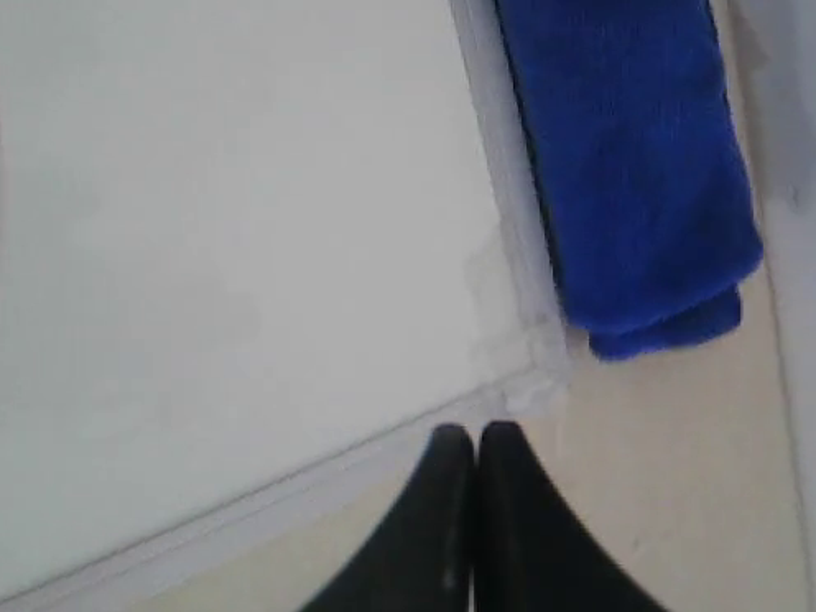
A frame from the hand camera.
does the tool need to go right to center on the whiteboard at [241, 241]
=> No
In the direction the gripper is pointing, how far off is the whiteboard at [241, 241] in centimetres? Just the number.
=> 11.0
